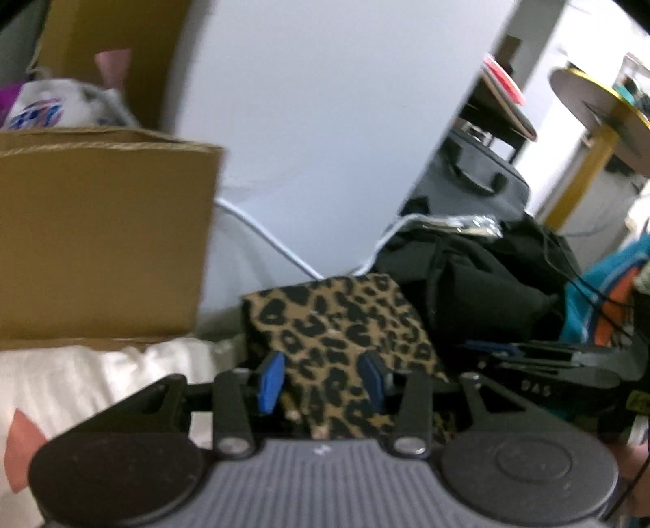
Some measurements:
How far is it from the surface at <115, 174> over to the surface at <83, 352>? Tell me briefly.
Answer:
They're about 17.2 centimetres apart.
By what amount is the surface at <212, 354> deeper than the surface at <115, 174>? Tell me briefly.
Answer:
The surface at <212, 354> is farther by 13.5 centimetres.
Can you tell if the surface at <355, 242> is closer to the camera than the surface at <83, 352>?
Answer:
No.
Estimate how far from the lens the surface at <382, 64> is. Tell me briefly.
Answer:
I'd estimate 18.2 centimetres.
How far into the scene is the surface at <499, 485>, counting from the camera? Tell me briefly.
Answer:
It's 4.0 centimetres away.
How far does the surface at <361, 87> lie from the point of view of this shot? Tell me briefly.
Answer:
Approximately 19.2 centimetres.
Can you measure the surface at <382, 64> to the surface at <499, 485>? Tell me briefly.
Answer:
About 25.4 centimetres apart.
